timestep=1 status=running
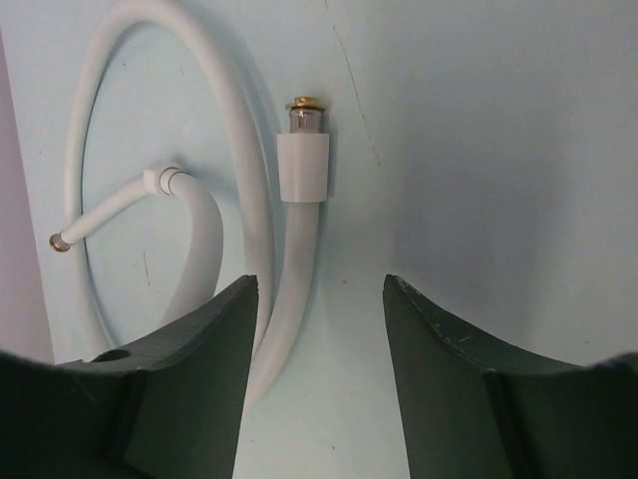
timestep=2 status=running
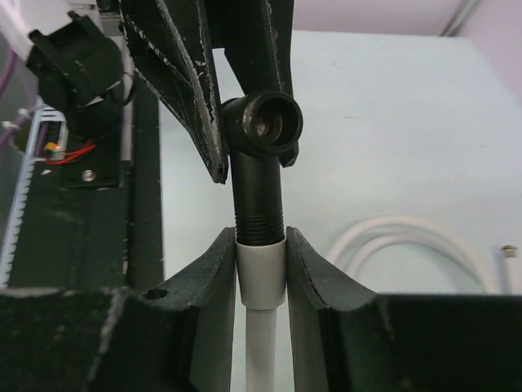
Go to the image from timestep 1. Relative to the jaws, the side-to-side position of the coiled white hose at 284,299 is 17mm to the left.
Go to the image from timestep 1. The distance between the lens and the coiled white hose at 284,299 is 185mm.
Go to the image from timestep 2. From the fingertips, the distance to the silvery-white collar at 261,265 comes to 26mm.
